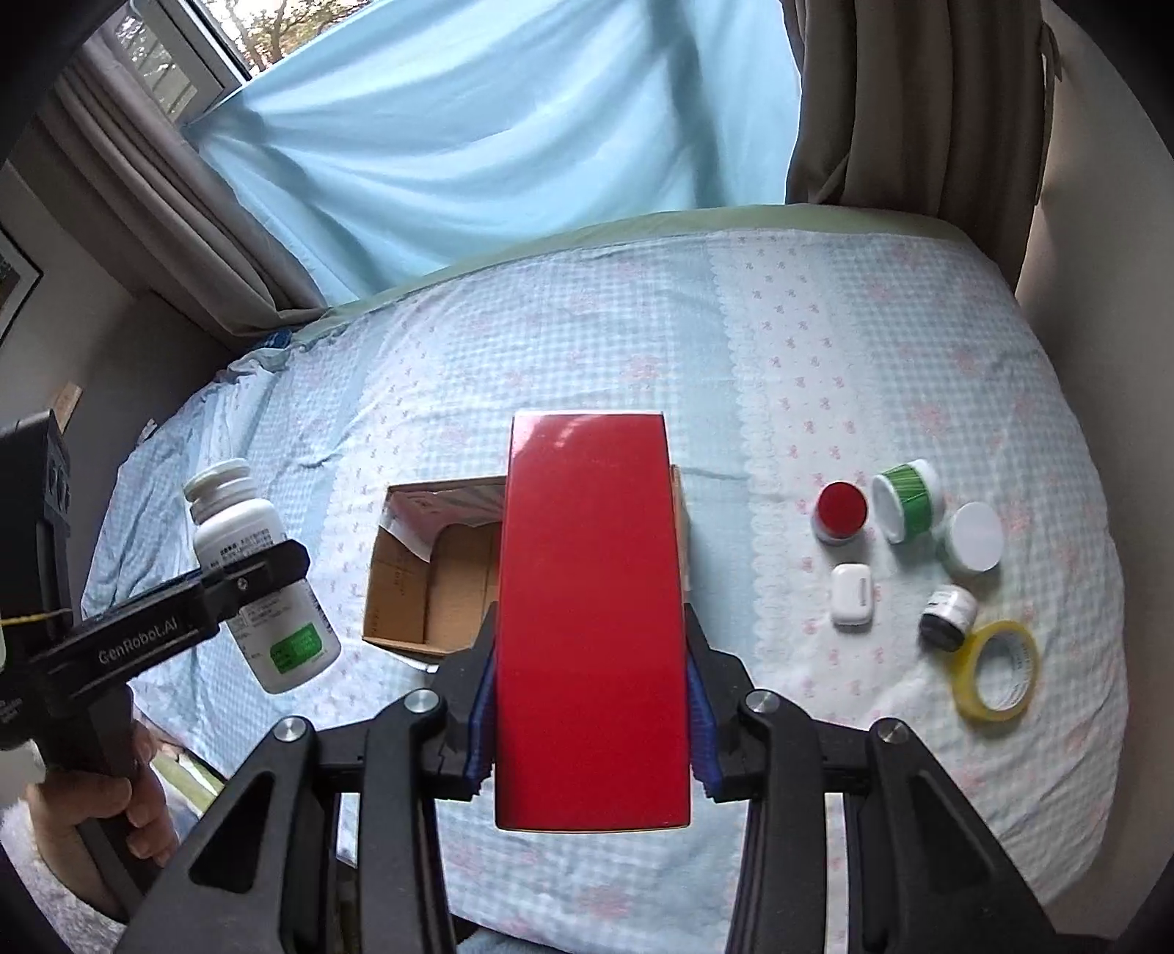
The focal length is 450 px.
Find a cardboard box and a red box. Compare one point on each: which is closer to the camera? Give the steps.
Cardboard box: at (438, 541), depth: about 51.2 cm
Red box: at (593, 710), depth: about 8.6 cm
Comparison: 8.6 < 51.2
Answer: red box
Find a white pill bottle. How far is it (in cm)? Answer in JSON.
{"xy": [287, 641], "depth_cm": 16.8}
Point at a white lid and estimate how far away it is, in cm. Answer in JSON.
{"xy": [972, 541], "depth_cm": 29.8}
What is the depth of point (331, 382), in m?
0.739
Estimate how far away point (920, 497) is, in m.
0.314
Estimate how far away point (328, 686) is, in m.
0.490
